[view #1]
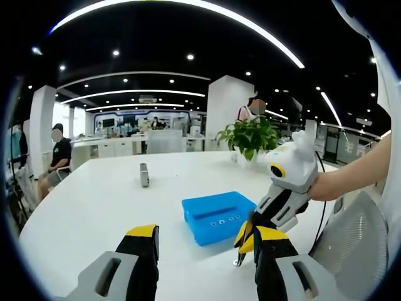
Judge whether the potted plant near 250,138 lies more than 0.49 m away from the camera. yes
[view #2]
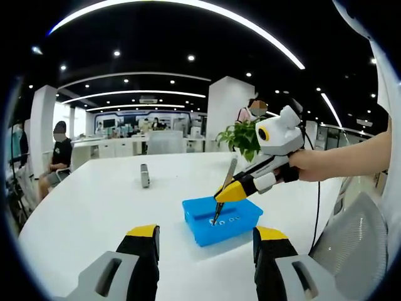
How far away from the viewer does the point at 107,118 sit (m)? approximately 4.131 m
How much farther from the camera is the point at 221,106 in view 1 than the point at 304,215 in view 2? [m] 2.750 m
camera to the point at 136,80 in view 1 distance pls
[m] approximately 3.210 m
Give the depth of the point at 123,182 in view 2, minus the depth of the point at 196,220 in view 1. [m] 0.179 m
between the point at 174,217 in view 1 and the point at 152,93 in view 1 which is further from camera the point at 152,93 in view 1
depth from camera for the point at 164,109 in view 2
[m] approximately 4.686 m
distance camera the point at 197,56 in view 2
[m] approximately 2.235 m
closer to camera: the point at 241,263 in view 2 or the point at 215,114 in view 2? the point at 241,263 in view 2
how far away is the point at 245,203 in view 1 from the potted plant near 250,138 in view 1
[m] approximately 0.425 m
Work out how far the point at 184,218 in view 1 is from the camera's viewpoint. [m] approximately 0.323 m
